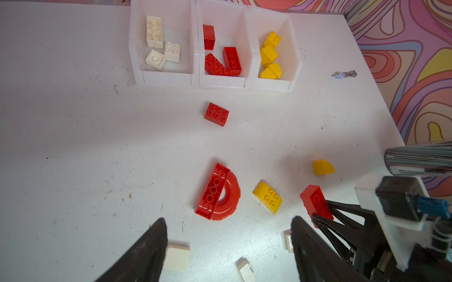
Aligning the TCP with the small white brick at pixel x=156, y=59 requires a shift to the left.
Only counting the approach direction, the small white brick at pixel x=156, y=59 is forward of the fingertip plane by 32 cm.
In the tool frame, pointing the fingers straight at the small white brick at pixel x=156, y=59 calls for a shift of 16 cm to the left and 8 cm up.
